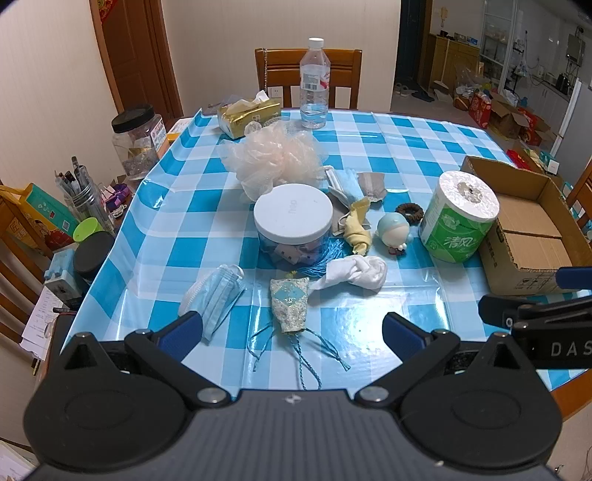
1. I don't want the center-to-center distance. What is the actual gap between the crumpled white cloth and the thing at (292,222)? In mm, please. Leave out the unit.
21
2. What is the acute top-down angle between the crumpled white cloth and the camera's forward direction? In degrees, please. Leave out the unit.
86
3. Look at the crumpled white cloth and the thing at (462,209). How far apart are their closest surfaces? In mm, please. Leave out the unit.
87
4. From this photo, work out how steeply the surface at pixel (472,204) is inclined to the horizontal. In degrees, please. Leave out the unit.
1
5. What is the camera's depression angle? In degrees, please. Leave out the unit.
50
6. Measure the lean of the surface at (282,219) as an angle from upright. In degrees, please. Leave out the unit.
90
